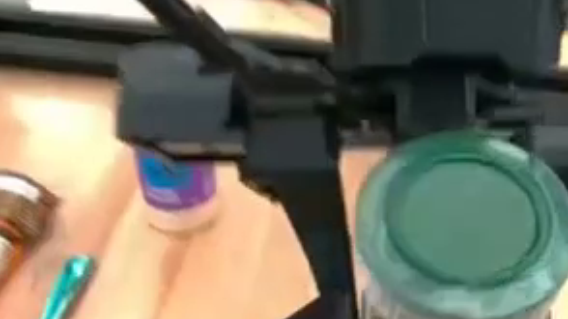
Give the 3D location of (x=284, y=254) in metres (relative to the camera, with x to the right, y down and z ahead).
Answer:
(0.002, 0.060, 0.403)

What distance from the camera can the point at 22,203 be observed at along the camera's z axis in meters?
0.405

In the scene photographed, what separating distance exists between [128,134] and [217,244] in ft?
0.766

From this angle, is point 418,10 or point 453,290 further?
point 418,10

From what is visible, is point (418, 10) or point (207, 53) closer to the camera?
point (418, 10)

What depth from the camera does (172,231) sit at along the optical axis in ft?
1.361

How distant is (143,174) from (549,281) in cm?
31.8

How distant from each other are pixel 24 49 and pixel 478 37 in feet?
1.671

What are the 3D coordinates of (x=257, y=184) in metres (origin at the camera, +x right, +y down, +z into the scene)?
(-0.007, 0.007, 0.185)

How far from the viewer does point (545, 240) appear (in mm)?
111

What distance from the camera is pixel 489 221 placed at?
0.376 feet

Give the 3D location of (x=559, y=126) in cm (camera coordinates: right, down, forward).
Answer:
(8.7, -1.1, 18.8)

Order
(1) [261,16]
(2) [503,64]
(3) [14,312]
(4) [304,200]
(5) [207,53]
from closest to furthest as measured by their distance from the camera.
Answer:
(2) [503,64]
(4) [304,200]
(3) [14,312]
(5) [207,53]
(1) [261,16]

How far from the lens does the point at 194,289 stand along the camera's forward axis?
382 millimetres

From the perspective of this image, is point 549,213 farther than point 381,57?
No

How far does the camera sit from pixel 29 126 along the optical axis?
0.511 metres

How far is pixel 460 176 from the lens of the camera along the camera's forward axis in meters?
0.121

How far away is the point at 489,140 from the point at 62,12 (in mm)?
549

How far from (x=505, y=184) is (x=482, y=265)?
18mm

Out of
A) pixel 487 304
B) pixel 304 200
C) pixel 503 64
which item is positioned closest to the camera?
pixel 487 304

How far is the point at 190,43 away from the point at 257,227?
7.34 inches

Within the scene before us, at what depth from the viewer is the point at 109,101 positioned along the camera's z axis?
1.770ft

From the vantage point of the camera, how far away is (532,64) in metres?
0.131
